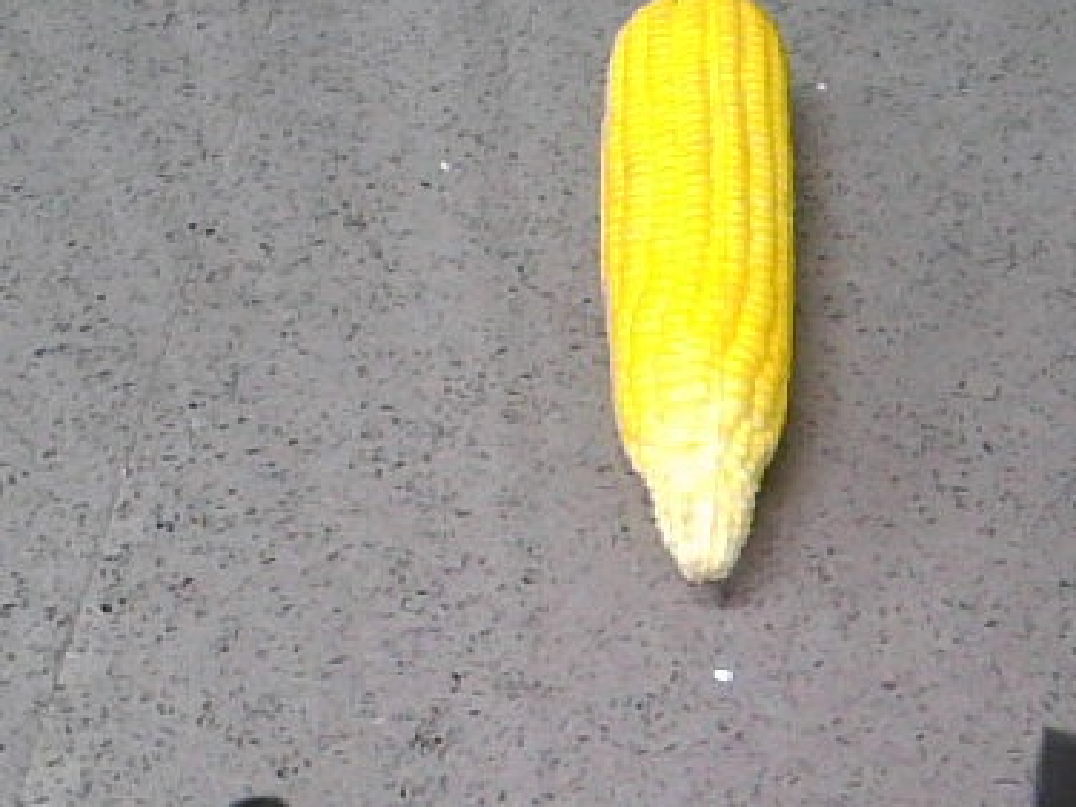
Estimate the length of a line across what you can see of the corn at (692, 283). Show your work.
Real span ≈ 4.5 cm
Endpoints: (605, 283), (791, 283)
Span in the image = 791 − 605 = 186 px
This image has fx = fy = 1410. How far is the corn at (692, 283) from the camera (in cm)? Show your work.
Depth = focal length × real span ÷ span in the image = 1410 × 4.5 ÷ 186 = 34.1 cm
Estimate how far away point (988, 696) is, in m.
0.319
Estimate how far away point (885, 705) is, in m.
0.317
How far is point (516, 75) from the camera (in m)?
0.440
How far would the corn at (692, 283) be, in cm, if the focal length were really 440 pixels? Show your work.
Depth = focal length × real span ÷ span in the image = 440 × 4.5 ÷ 186 = 10.6 cm
